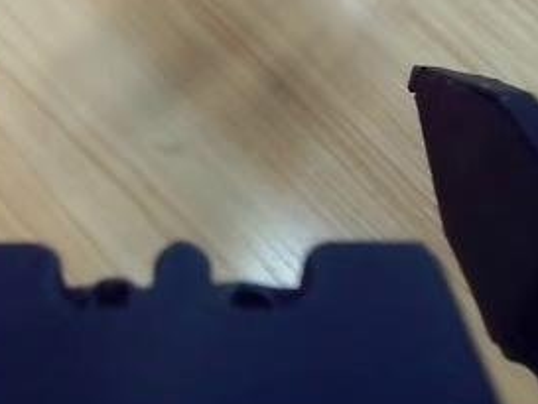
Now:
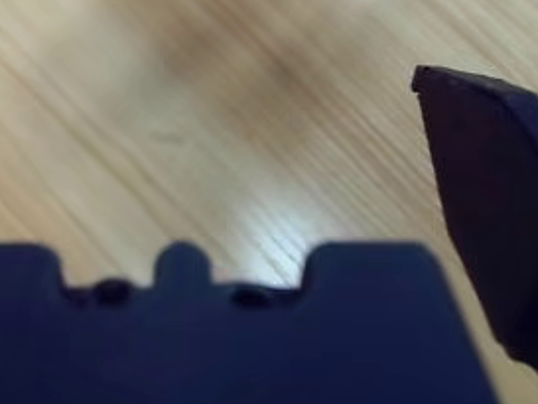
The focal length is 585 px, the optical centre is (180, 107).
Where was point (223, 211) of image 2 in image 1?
[223, 220]
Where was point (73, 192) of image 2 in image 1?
[78, 201]
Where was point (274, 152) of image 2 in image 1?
[272, 163]
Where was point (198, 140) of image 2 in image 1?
[198, 152]
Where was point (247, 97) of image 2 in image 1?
[245, 110]
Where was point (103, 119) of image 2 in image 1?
[107, 131]
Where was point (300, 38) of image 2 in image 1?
[296, 54]
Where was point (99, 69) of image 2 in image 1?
[104, 84]
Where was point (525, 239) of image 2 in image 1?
on the gripper
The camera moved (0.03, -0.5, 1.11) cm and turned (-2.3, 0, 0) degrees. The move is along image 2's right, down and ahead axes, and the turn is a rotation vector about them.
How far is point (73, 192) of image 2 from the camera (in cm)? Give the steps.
In image 1: (78, 201)
Lens distortion: small
Without the rotation = (78, 201) rotated by (2.3, 0, 0) degrees = (79, 177)
Disparity in y = 177 - 192 = -15 px
Pixels from centre = 177 - 107 = 70 px
Depth = (focal length · move down - pixels from centre · move ahead) / disparity = (585 · (-0.5) - 70 · 1.11) / (-15) = (-292.5 - 77.7) / (-15) = -370.2 / (-15) = 24.7 cm
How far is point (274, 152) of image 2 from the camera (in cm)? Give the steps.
In image 1: (272, 163)
Lens distortion: small
Without the rotation = (272, 163) rotated by (2.3, 0, 0) degrees = (272, 139)
Disparity in y = 139 - 152 = -13 px
Pixels from centre = 139 - 107 = 32 px
Depth = (focal length · move down - pixels from centre · move ahead) / disparity = (585 · (-0.5) - 32 · 1.11) / (-13) = (-292.5 - 35.52) / (-13) = -328.02 / (-13) = 25.2 cm
